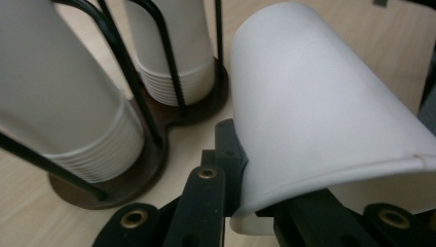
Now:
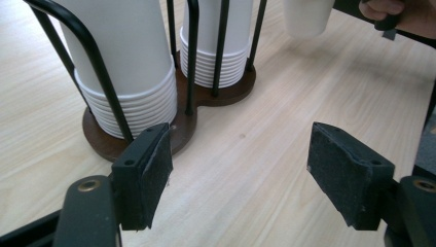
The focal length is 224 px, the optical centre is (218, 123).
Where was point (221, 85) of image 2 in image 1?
[190, 102]
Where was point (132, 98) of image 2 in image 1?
[79, 152]
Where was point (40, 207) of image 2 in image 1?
out of view
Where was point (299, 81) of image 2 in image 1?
hidden
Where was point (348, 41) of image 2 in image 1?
[333, 18]
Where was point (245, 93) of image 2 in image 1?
[217, 105]
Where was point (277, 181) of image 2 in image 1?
hidden
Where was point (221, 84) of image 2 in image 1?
[189, 101]
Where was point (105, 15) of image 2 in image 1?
[8, 87]
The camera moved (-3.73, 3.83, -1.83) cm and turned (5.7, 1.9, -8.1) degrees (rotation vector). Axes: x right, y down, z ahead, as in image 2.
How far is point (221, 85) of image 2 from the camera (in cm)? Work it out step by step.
Match in image 1: (190, 102)
Lens distortion: small
With the camera's turn undone = (190, 102) rotated by (-5.7, -1.9, 8.1) degrees = (184, 120)
Shift in x = 184 − 221 = -37 px
Pixels from centre = 184 − 218 = -34 px
Depth = (focal length × move right − pixels from centre × move ahead) / shift = (224 × (-3.73) − (-34) × (-1.83)) / (-37) = (-835.52 − 62.22) / (-37) = -897.74 / (-37) = 24.3 cm
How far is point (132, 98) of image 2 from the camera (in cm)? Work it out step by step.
Match in image 1: (79, 152)
Lens distortion: small
With the camera's turn undone = (79, 152) rotated by (-5.7, -1.9, 8.1) degrees = (62, 155)
Shift in x = 62 − 132 = -70 px
Pixels from centre = 62 − 218 = -156 px
Depth = (focal length × move right − pixels from centre × move ahead) / shift = (224 × (-3.73) − (-156) × (-1.83)) / (-70) = (-835.52 − 285.48) / (-70) = -1121 / (-70) = 16.0 cm
